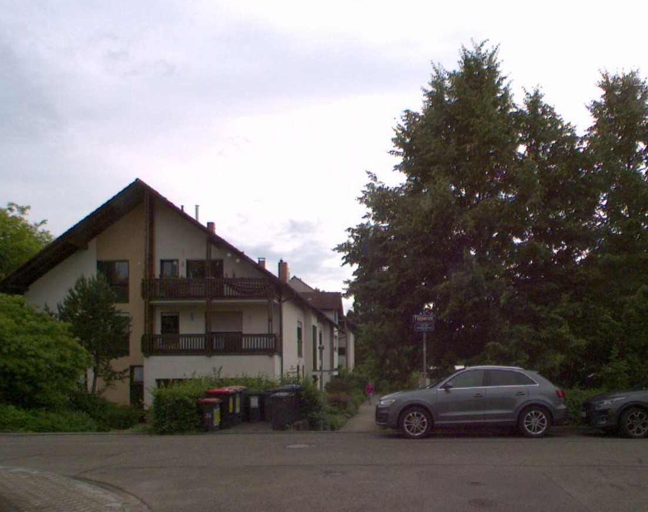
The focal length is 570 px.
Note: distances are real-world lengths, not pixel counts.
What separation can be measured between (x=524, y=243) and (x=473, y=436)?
22.4 ft

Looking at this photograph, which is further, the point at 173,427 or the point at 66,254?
the point at 66,254

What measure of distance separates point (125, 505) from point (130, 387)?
26.2 metres

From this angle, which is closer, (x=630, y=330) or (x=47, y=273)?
(x=630, y=330)

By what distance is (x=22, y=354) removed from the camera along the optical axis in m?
18.5

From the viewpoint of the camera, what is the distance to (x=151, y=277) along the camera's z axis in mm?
31388

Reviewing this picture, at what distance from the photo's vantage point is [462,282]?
1452 cm

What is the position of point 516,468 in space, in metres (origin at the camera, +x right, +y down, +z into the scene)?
(2.87, 3.09, 7.87)

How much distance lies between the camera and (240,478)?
8051mm

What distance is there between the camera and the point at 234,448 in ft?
35.8

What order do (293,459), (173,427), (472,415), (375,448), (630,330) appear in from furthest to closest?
(630,330) > (173,427) > (472,415) > (375,448) > (293,459)

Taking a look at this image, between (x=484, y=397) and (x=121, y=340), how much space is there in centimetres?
2414

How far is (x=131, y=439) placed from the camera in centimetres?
1333

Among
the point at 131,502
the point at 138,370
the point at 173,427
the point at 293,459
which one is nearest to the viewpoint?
the point at 131,502

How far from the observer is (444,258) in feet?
53.3

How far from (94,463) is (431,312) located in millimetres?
9755

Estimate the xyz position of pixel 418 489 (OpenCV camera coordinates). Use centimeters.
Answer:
(116, 281, 659)

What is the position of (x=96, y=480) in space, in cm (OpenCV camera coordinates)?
(-336, 329, 853)

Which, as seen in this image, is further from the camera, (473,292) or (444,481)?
(473,292)

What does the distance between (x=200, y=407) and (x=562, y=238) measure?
37.9ft

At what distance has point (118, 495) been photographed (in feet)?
23.5

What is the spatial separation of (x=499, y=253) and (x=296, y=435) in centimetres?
907

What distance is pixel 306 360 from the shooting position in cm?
3873
